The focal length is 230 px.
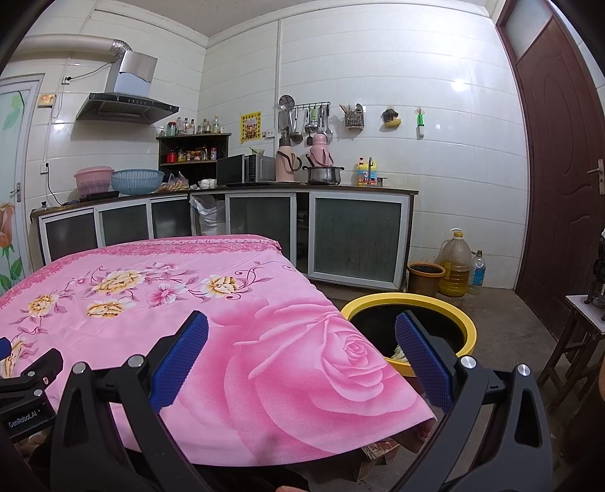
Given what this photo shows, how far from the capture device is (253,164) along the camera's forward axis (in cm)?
182.0

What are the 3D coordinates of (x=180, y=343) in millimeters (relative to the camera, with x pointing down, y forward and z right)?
(38, 77, -48)

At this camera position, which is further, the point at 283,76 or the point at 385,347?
the point at 283,76

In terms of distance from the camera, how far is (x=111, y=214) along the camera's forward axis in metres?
1.22

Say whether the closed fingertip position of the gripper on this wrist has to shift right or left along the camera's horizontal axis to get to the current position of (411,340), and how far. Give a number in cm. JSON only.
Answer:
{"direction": "right", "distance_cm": 4.9}

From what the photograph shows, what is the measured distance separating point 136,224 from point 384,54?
252.3cm

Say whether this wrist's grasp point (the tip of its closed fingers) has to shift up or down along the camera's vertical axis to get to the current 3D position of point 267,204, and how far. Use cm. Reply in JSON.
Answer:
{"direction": "up", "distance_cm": 33.1}

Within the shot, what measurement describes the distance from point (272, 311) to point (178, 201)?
187.4cm

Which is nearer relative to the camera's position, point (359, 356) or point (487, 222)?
point (359, 356)

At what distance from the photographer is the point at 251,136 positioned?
7.056ft

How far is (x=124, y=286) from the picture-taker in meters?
0.38

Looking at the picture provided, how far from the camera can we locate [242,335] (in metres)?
0.27

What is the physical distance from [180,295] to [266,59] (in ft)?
8.44

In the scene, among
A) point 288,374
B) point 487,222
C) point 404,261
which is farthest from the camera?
point 487,222

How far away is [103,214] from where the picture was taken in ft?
3.79

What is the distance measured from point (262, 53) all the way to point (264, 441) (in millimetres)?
2883

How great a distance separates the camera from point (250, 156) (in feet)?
5.95

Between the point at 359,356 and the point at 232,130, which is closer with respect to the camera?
the point at 359,356

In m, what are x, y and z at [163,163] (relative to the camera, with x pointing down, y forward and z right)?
(-0.881, 2.058, -1.494)

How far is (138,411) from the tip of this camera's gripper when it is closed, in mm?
102

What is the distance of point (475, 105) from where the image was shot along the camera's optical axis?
1274 millimetres

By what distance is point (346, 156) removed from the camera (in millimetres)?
1852

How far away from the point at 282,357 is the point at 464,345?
0.30m

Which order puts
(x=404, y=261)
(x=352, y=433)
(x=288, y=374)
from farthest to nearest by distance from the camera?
(x=404, y=261) > (x=288, y=374) > (x=352, y=433)

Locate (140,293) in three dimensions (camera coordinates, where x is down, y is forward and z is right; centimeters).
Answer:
(9.2, 36.3, -31.3)

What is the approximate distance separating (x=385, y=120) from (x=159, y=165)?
227.1 centimetres

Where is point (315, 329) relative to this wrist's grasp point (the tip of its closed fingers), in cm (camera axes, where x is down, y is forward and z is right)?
(7.2, 16.1, 1.6)
